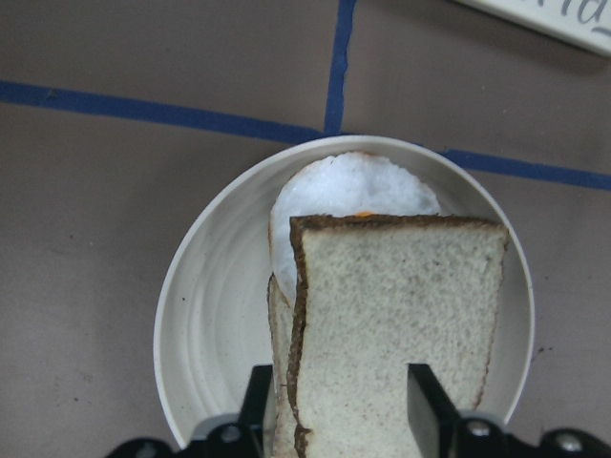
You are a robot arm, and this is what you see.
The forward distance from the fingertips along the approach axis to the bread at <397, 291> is 4.5 cm.
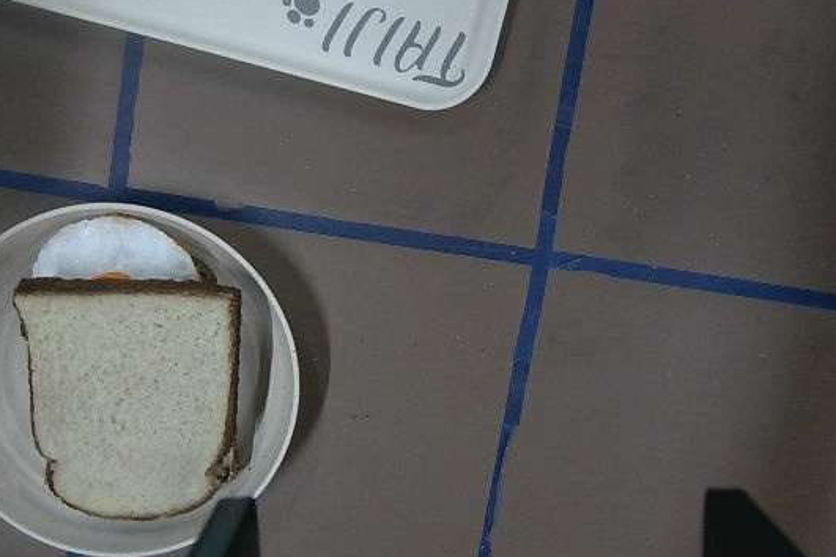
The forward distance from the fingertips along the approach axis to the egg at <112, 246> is 24.1 cm.
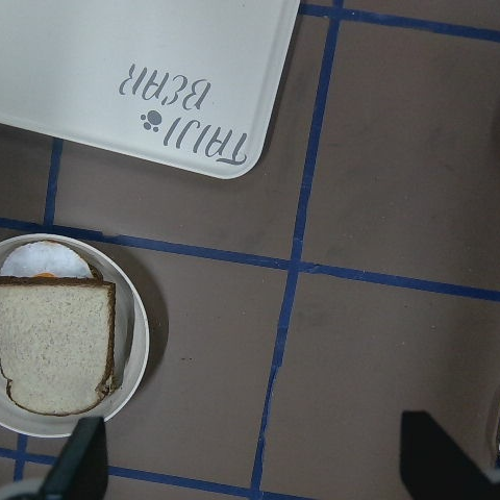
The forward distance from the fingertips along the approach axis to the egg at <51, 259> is 30.5 cm.
